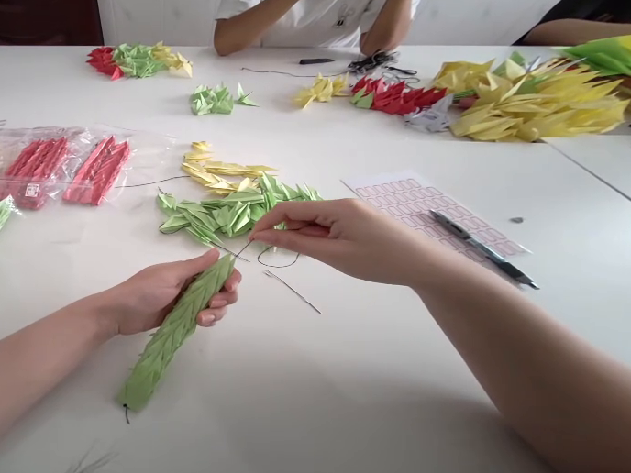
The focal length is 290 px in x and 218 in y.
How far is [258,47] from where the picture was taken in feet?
2.800

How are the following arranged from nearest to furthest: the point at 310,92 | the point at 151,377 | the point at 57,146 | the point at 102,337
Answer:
1. the point at 102,337
2. the point at 151,377
3. the point at 57,146
4. the point at 310,92

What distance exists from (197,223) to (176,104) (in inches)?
16.62

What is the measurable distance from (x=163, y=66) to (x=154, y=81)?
0.314ft

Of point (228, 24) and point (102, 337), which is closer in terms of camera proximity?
point (102, 337)

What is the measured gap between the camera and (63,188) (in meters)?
0.292

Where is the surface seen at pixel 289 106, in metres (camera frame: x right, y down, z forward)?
(-0.042, -0.347, 0.626)

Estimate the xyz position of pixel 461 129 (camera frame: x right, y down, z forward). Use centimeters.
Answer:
(23.3, -25.7, 70.6)

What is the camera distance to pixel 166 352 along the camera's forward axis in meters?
0.224

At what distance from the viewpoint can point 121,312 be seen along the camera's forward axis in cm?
19.0

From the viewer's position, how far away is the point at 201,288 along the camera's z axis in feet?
0.782

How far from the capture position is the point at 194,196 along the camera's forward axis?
37.4 centimetres

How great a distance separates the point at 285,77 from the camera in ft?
2.360

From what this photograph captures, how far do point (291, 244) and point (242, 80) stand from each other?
659 millimetres

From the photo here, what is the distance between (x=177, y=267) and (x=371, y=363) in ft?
0.722

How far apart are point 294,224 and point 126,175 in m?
0.274

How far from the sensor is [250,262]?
348 millimetres

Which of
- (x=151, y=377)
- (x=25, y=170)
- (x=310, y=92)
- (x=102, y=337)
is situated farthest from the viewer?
(x=310, y=92)

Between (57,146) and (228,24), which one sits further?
(228,24)

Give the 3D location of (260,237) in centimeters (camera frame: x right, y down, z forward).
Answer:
(-3.9, 0.2, 24.7)

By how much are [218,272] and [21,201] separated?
0.293 metres

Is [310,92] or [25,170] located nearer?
[25,170]

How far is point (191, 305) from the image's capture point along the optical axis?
234 millimetres
